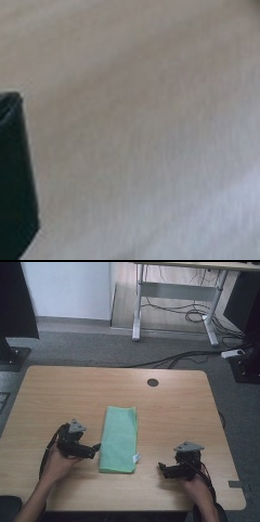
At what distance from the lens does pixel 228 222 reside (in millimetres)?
134

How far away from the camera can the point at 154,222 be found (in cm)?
13.7

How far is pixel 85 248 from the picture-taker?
13.7 centimetres

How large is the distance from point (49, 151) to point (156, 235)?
36 mm

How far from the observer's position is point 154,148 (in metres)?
0.15

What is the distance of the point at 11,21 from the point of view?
173 millimetres

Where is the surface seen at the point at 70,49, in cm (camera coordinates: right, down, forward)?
(-1.6, -2.3, 16.5)

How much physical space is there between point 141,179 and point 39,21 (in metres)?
0.06

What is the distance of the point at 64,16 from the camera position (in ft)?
0.56

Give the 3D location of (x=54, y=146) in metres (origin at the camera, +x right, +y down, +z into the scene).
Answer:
(-0.018, 0.004, 0.151)

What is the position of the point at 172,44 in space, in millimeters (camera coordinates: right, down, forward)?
(12, -25, 161)

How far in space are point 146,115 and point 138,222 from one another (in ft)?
0.10

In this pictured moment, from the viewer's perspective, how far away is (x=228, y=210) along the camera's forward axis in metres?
0.14

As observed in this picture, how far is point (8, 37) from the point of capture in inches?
6.71

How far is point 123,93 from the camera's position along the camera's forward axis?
0.16 meters
